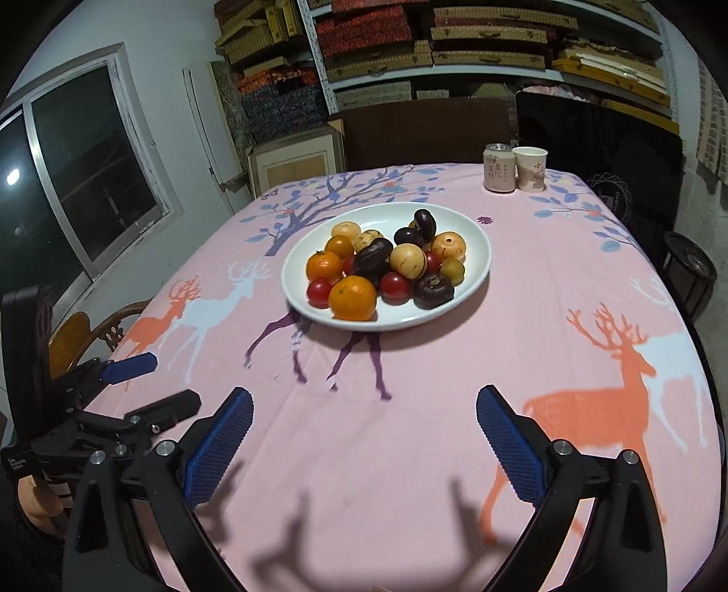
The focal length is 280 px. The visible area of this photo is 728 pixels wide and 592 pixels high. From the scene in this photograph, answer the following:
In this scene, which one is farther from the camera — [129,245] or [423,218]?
[129,245]

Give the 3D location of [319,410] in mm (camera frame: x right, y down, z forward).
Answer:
(-42, 89, 237)

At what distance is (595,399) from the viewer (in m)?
0.174

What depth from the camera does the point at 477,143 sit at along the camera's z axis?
1.086 meters

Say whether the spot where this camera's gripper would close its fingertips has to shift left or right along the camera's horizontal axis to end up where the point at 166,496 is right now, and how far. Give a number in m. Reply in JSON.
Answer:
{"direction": "left", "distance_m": 0.051}

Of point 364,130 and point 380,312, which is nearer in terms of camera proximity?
point 380,312

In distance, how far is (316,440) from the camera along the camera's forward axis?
0.215 metres

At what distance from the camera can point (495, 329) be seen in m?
0.257

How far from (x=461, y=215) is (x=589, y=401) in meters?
0.286

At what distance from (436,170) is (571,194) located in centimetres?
31.8

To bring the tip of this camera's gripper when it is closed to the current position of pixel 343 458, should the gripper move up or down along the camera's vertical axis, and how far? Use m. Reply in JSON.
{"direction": "down", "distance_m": 0.080}

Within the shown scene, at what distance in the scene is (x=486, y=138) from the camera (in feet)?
3.458

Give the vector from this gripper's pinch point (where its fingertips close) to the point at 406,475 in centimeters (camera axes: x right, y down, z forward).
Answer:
(2.8, 8.5, 5.2)

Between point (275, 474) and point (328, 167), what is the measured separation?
146.3 cm

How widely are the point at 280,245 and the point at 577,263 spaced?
471mm

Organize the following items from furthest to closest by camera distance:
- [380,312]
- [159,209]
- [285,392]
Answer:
[159,209], [380,312], [285,392]

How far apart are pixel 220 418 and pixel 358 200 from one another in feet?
1.768

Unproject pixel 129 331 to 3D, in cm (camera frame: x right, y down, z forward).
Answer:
(-43.7, 3.9, 38.0)

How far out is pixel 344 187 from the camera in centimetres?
62.1

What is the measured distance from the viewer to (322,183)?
26.56 inches

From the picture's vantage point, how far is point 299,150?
1.333 m

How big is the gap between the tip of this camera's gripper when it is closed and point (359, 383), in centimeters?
12.3

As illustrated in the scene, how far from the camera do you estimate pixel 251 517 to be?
0.168 meters

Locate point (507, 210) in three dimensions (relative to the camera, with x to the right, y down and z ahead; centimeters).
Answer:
(24.5, -17.4, 42.1)

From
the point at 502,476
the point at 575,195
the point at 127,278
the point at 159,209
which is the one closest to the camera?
the point at 502,476

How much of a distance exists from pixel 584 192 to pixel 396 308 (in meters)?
0.498

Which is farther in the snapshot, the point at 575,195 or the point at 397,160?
the point at 397,160
